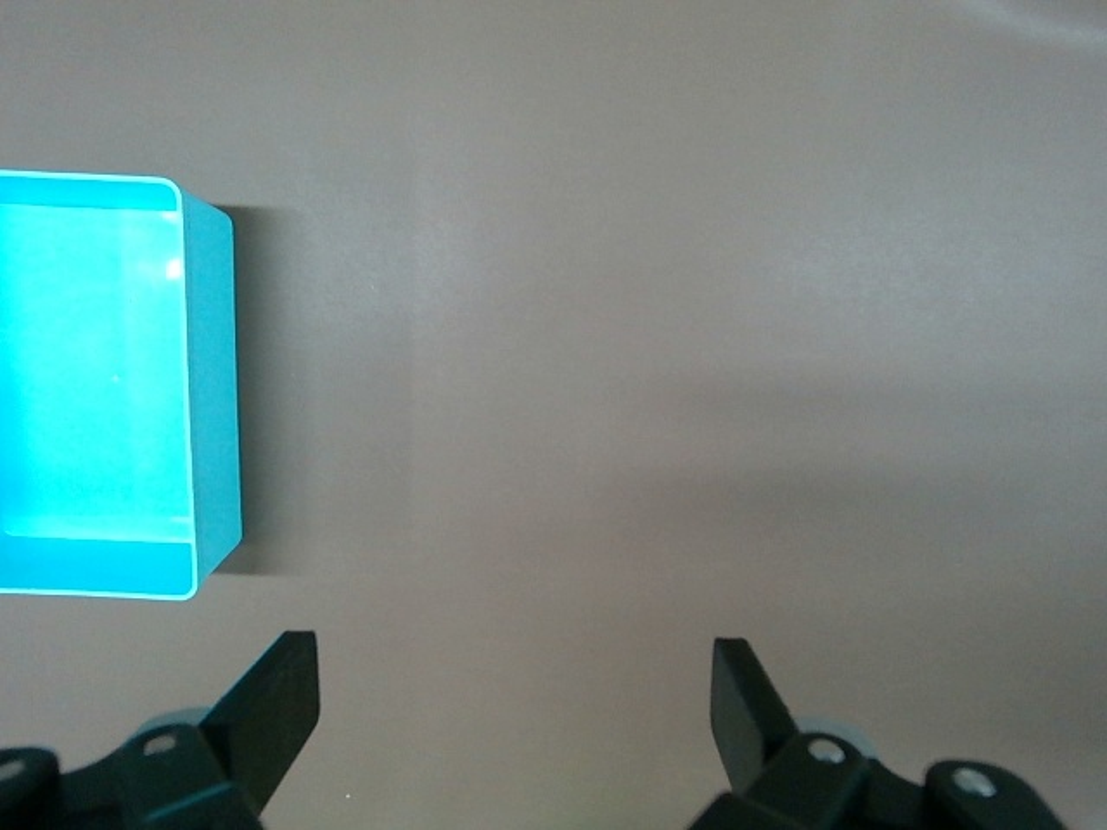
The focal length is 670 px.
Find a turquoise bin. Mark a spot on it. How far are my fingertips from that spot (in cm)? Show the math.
Where the fingertips would meet: pixel (517, 675), depth ≈ 16.4 cm
Turquoise bin: pixel (121, 502), depth ≈ 61.6 cm
Forward = object depth − fingertip depth = 61.6 − 16.4 = 45.2 cm
Right of the fingertips ≈ -39.5 cm
Down from the fingertips ≈ 1.2 cm
Straight-line distance = √(forward² + right² + down²) = √(45.2² + (-39.5)² + 1.2²) = 60.0 cm
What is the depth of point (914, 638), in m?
0.644
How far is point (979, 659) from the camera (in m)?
0.648
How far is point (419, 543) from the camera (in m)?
0.625
